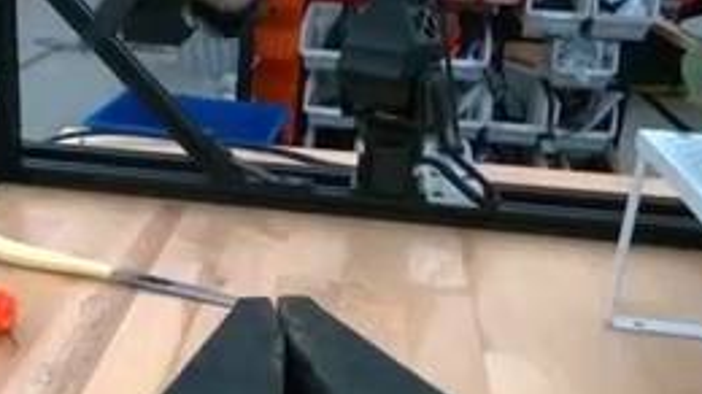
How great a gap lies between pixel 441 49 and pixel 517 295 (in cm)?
21.7

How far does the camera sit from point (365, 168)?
782mm

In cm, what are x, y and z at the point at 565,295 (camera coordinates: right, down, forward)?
(15.1, 7.1, 67.3)

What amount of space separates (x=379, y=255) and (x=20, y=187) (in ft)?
1.103

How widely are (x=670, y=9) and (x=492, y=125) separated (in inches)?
21.28

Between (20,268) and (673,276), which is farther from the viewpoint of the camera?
(673,276)

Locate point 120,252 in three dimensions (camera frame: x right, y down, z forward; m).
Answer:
(-0.181, 0.044, 0.663)

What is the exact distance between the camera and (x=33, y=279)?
611 millimetres

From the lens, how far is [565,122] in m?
2.426

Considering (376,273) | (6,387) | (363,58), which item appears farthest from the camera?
(363,58)

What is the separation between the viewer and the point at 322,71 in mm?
2450

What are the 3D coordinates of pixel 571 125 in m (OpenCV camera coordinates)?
(0.558, -0.189, 2.421)

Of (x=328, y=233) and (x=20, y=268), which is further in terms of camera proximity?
(x=328, y=233)

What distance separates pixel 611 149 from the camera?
95.26 inches

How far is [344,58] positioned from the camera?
28.95 inches

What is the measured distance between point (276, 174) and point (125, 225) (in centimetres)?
16.5

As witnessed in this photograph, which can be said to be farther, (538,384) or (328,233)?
(328,233)

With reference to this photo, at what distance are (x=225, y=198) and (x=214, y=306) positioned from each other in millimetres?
189

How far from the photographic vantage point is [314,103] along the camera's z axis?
2.495 m

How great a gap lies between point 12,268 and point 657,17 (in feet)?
6.490

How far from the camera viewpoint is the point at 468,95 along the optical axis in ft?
7.810

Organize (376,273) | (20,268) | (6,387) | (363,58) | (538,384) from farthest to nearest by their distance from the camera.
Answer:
(363,58)
(376,273)
(20,268)
(538,384)
(6,387)

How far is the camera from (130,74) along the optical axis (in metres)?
0.736
